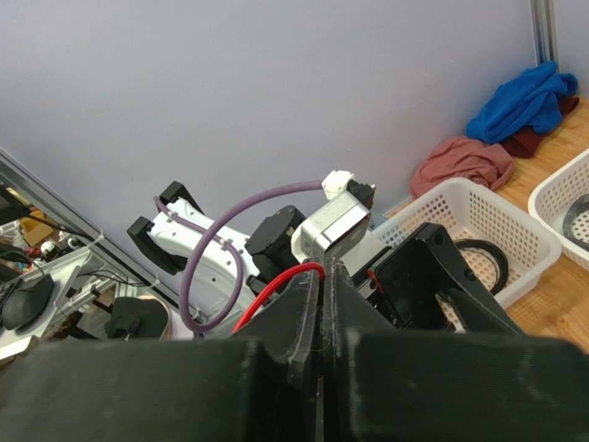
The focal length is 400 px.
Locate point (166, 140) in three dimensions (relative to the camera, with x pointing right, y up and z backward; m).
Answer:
(-0.235, 0.150, -0.748)

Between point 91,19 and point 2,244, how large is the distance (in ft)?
3.064

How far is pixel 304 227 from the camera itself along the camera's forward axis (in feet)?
0.852

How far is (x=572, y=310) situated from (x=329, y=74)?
0.585 meters

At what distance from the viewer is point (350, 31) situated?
0.728 m

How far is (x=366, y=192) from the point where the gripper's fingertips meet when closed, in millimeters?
122

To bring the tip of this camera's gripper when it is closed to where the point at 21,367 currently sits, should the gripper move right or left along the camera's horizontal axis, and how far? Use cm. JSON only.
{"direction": "left", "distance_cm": 3.3}

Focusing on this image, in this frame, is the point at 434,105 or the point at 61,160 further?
the point at 434,105

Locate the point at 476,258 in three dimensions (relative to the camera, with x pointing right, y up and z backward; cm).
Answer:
(34.2, -7.1, -71.8)

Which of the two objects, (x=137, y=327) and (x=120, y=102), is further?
(x=137, y=327)

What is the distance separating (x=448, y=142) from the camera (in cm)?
90.2

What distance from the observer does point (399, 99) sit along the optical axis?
32.73 inches

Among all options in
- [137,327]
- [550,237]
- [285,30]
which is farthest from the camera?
[137,327]

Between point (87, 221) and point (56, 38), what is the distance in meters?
0.326

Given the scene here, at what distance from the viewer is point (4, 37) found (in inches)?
23.76

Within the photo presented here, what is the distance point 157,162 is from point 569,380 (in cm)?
79.5

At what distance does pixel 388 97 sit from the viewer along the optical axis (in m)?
0.821

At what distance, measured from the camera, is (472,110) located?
894 millimetres

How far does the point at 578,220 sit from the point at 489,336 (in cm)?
79.5

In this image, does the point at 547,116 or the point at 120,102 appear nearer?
the point at 120,102

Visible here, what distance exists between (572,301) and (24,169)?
93.3cm

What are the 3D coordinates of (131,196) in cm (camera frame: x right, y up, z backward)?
(-31.3, 4.8, -78.5)

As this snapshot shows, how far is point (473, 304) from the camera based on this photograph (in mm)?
243

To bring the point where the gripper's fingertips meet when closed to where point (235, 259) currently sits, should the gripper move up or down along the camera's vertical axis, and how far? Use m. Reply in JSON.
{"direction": "down", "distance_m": 0.026}

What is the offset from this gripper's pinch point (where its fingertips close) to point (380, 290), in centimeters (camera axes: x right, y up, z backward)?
(5.1, -3.2, -12.4)

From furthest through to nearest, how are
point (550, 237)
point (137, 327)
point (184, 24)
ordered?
point (137, 327)
point (184, 24)
point (550, 237)

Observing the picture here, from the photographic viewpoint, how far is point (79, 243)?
32.73 inches
